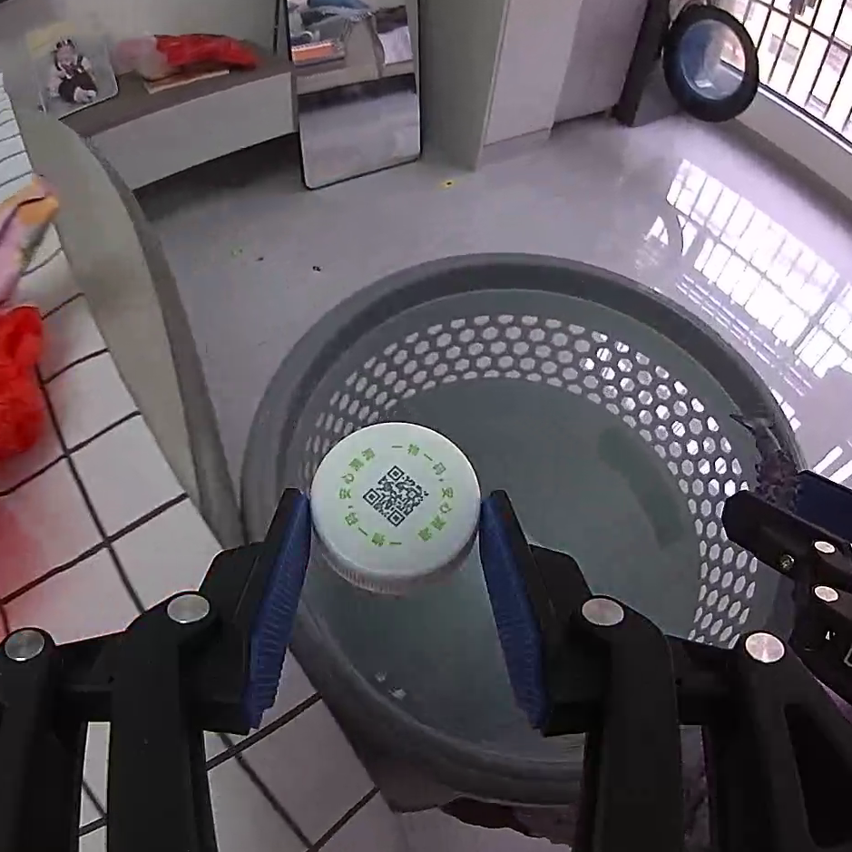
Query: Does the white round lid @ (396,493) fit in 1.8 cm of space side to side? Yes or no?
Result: no
